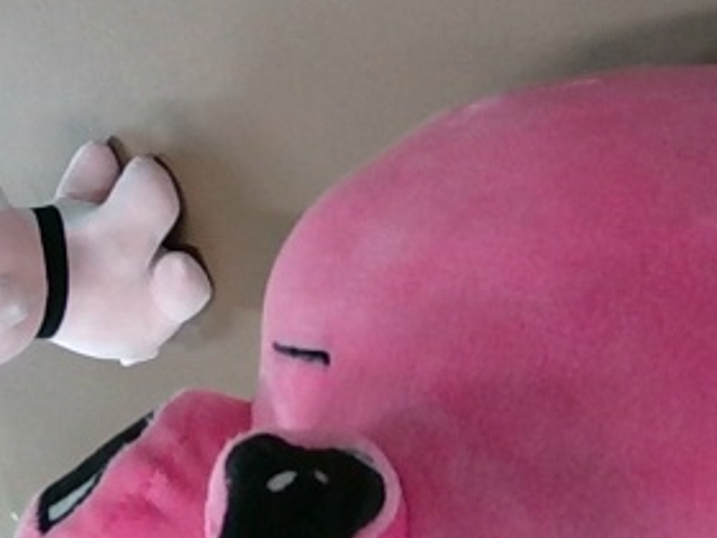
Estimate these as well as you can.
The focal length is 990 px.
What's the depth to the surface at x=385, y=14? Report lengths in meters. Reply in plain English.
The surface at x=385, y=14 is at a depth of 0.361 m.
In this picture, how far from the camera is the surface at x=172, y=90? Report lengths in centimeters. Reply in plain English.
The distance between the lens and the surface at x=172, y=90 is 49.8 cm.
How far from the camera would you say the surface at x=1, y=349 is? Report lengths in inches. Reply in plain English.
The camera sees the surface at x=1, y=349 at a depth of 19.6 in.
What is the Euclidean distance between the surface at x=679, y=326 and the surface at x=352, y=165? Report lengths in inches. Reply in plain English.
The actual distance between the surface at x=679, y=326 and the surface at x=352, y=165 is close to 10.0 in.
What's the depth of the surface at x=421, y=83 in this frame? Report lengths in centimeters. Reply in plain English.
Along the camera's viewing axis, the surface at x=421, y=83 is 36.5 cm out.
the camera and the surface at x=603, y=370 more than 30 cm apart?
no
